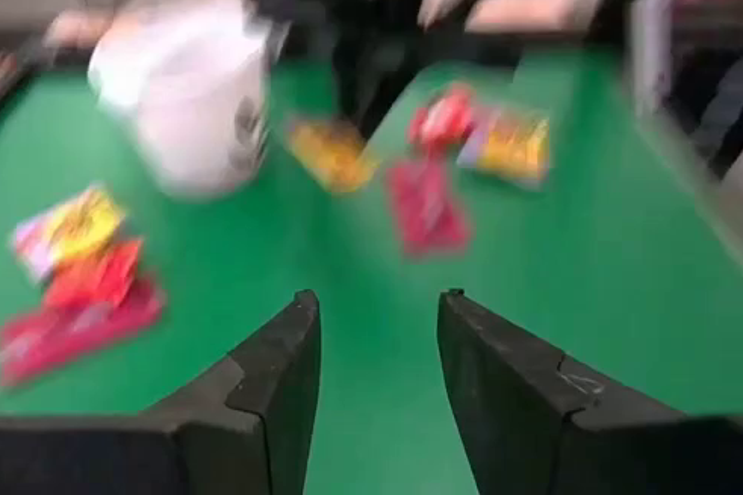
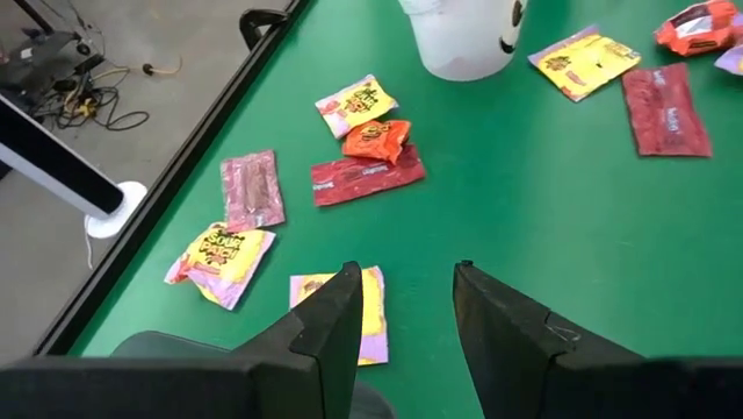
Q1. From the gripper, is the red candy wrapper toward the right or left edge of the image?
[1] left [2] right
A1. 2

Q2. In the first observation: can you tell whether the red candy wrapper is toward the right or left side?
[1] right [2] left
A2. 2

